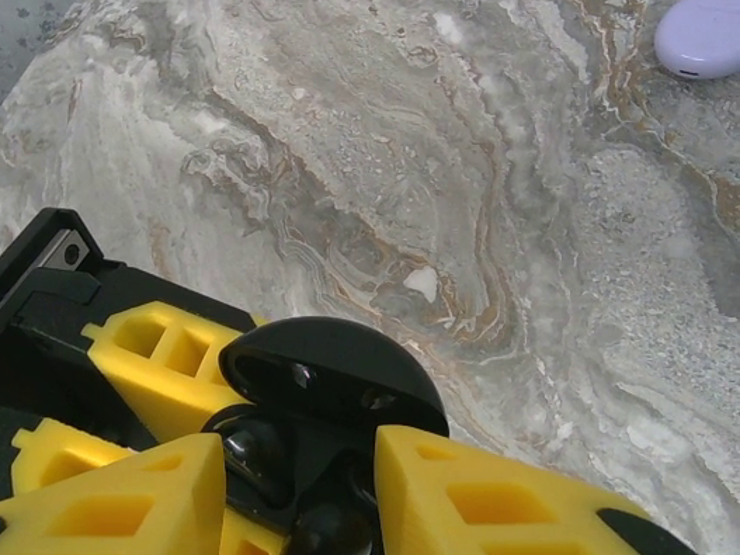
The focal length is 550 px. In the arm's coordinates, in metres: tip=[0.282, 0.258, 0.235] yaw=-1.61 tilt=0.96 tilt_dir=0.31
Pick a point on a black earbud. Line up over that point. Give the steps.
Black earbud: pixel (322, 538)
Where the gripper would land: (331, 458)
Error right in the image: about 0.001 m
Error up in the image: about -0.013 m
Image right, in the arm's axes = (cos(yaw), sin(yaw)) = (cos(-1.61), sin(-1.61)) = (-0.039, -0.999)
Image up, in the arm's axes = (-sin(yaw), cos(yaw)) = (0.999, -0.039)
Move = error right * image right + error up * image up = 0.001 * (-0.039, -0.999) + (-0.013) * (0.999, -0.039) = (-0.013, 0.000) m
New position = tip + move = (0.282, 0.258) + (-0.013, 0.000) = (0.269, 0.258) m
Distance to move = sqrt((-0.013)^2 + 0.000^2) = 0.013 m
Lined up before moving (within 0.02 m)? 0.013 < 0.02, so yes
